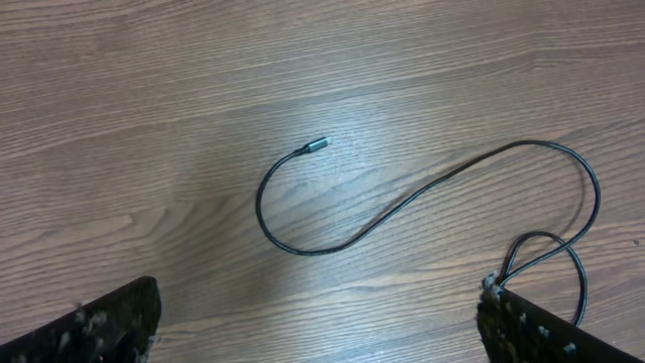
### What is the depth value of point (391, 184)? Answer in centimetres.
about 37.0 cm

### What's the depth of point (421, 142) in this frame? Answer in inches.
about 14.8 in

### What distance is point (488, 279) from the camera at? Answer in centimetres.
about 38.0 cm

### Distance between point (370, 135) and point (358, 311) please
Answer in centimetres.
about 19.6 cm

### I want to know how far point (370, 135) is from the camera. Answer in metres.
about 0.369 m

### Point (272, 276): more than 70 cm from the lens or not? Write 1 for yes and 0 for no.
0

